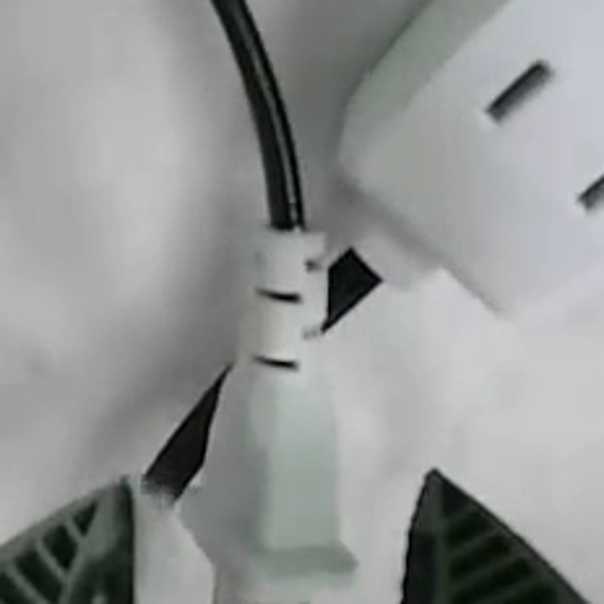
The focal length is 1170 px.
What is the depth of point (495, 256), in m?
0.126
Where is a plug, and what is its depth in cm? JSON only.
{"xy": [259, 514], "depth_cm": 13.2}
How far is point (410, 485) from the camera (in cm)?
16.7
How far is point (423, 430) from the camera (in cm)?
16.3
